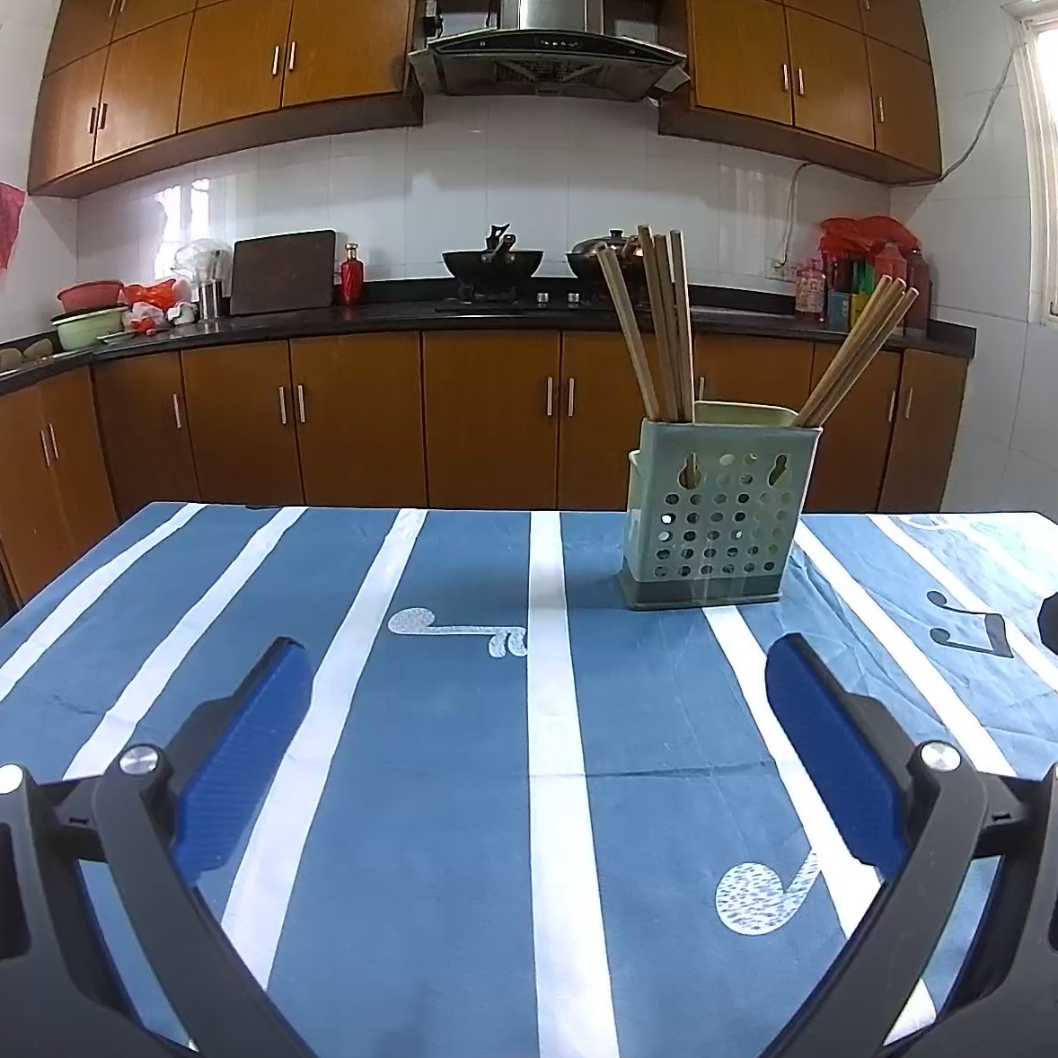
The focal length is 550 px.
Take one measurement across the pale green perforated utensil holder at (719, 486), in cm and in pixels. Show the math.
Physical span ≈ 15.7 cm
Edges: (711, 605), (728, 403)
Span in pixels = √((728 - 711)² + (605 - 403)²) = 203 px
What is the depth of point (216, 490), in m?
1.531
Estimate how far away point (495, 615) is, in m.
0.394
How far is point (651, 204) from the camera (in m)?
1.872
